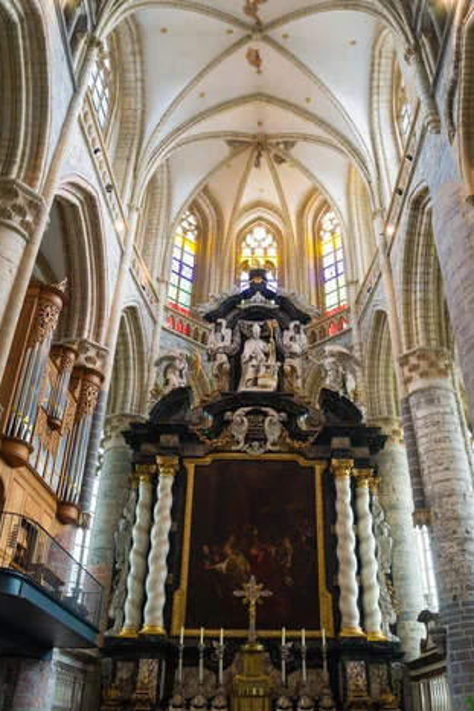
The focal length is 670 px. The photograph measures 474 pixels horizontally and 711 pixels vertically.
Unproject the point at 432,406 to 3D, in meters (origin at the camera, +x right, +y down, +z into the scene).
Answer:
(4.41, 1.16, 15.00)

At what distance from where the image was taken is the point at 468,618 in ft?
40.3

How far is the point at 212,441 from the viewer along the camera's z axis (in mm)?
15754

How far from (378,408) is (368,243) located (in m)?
6.58

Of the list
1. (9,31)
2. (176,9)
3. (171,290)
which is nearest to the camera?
(9,31)

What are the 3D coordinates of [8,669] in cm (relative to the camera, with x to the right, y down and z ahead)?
(-404, 554, 1192)

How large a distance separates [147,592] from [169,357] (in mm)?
9697

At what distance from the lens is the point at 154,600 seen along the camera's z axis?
44.6 feet

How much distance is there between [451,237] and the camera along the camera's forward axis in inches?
487

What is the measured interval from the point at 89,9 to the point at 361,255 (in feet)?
38.9

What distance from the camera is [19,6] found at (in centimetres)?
1215

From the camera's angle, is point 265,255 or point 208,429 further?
point 265,255

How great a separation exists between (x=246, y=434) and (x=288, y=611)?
4086 mm

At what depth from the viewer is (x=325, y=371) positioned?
20112 millimetres

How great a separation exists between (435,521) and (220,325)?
26.0 ft

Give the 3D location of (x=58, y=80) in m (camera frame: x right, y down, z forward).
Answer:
(-3.61, -5.58, 13.72)

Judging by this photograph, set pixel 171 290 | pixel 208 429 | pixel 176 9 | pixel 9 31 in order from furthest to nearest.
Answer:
pixel 171 290 → pixel 176 9 → pixel 208 429 → pixel 9 31

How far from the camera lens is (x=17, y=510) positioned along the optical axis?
11.8 m

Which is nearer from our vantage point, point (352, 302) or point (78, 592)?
point (78, 592)

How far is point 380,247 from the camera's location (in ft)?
61.8

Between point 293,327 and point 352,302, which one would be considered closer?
point 293,327

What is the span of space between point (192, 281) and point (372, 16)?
1132 centimetres

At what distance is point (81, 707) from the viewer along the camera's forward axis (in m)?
14.5
